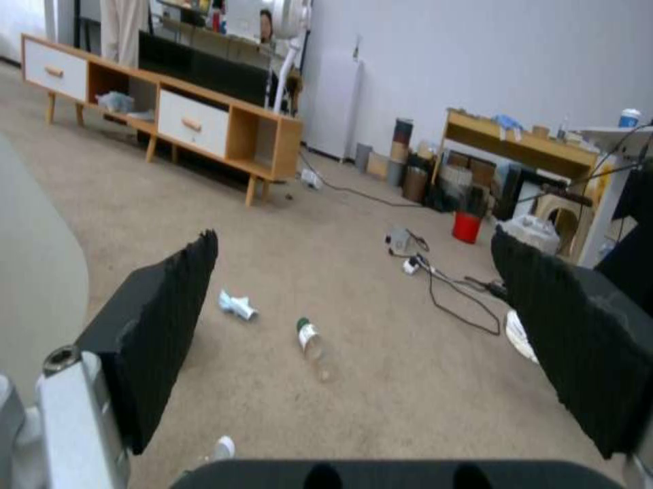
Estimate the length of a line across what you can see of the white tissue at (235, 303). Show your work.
Actual size ≈ 11.6 cm
Edge pixels: (219, 297), (257, 313)
Size in pixels = √((257 − 219)² + (313 − 297)²) = 41 px
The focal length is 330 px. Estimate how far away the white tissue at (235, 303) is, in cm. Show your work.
Depth = focal length × actual size / size in pixels = 330 × 11.6 / 41 = 93.4 cm
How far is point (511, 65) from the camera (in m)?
4.058
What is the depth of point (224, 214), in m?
1.608
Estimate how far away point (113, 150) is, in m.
2.019
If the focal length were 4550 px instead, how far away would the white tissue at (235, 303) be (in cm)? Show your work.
Depth = focal length × actual size / size in pixels = 4550 × 11.6 / 41 = 1287.3 cm
